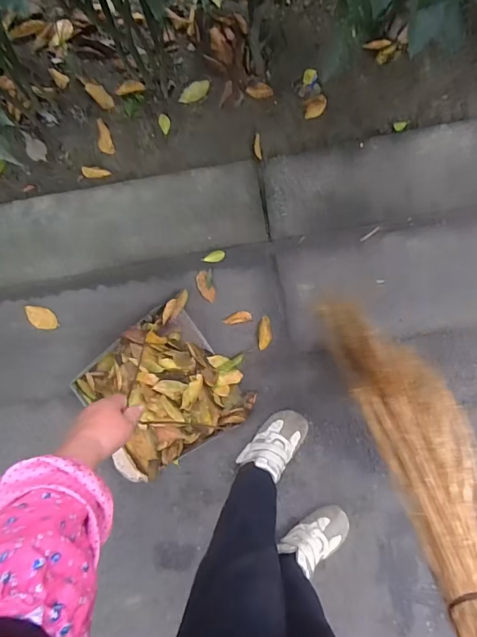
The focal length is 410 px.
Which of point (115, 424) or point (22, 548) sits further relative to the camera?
point (115, 424)

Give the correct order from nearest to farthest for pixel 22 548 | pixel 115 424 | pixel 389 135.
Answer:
1. pixel 22 548
2. pixel 115 424
3. pixel 389 135

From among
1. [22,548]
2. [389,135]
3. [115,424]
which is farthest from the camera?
[389,135]

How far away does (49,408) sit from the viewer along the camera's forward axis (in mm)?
1099

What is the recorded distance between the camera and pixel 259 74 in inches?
40.84

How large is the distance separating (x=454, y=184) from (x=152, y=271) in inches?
31.86

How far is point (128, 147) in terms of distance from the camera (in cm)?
107.0

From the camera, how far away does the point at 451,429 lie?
64.1 cm

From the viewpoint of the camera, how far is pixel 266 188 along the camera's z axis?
3.420 feet

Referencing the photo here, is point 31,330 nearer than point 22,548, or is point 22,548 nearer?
point 22,548

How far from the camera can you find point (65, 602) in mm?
271

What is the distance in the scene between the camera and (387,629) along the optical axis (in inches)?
40.12

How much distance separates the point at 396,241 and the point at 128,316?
0.739m

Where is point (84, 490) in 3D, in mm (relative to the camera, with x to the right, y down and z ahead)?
(-137, 153, 367)

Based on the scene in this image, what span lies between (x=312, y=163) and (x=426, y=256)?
0.387m

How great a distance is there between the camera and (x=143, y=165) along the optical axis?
1057 mm

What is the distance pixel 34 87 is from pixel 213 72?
0.445 metres

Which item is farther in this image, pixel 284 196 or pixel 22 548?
pixel 284 196

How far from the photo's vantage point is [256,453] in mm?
986

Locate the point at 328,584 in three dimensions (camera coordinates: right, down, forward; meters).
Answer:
(0.224, 0.662, 1.028)

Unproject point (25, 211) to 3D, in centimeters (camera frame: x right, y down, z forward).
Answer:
(-55.3, -27.8, 107.2)

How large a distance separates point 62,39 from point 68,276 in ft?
1.984

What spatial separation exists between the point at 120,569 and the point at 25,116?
1190 millimetres
